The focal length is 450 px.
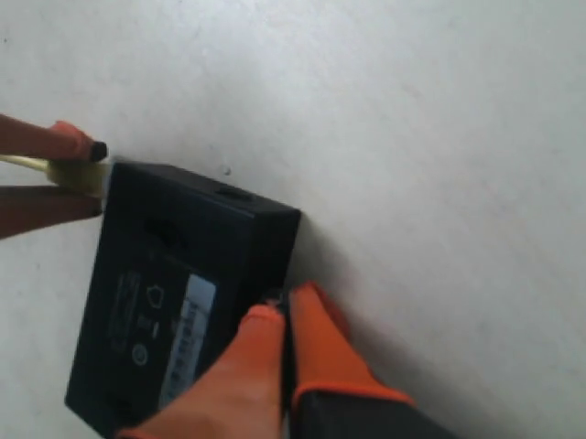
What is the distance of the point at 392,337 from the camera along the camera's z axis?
108 mm

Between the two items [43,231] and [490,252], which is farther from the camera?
[43,231]

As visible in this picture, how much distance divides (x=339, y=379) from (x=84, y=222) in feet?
0.414

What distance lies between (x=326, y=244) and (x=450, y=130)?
4.1 centimetres

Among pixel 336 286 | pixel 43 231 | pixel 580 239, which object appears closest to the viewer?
pixel 580 239

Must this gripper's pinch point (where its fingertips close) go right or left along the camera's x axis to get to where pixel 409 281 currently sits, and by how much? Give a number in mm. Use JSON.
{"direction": "right", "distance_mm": 28}

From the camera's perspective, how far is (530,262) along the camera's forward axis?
92 millimetres

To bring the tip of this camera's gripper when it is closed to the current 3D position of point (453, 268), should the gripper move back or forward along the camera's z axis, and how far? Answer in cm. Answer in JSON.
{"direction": "back", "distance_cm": 2.0}

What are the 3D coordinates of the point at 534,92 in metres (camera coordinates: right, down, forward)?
(0.049, -0.021, 0.092)

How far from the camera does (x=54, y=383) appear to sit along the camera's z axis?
0.588 ft

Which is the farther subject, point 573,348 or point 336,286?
point 336,286

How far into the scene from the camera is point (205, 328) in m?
0.108

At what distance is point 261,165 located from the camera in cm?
12.6

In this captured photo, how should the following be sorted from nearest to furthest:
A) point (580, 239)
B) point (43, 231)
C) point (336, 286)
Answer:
point (580, 239) < point (336, 286) < point (43, 231)

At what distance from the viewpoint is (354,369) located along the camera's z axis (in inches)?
3.13

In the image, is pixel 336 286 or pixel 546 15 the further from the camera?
pixel 336 286

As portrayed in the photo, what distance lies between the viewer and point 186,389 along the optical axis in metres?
0.110

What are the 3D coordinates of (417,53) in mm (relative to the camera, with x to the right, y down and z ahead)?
(29, -33, 103)

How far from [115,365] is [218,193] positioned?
5.6cm

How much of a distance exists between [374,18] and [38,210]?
0.105 metres

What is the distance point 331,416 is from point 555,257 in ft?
0.186

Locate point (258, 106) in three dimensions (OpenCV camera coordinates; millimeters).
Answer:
(-9, -26, 126)

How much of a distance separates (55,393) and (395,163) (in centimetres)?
16.2

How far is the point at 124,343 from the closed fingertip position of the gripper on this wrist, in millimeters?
44

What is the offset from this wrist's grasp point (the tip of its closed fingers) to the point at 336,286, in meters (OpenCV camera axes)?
(0.012, -0.010, -0.005)

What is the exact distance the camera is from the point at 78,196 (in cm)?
14.4

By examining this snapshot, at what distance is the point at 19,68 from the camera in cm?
18.8
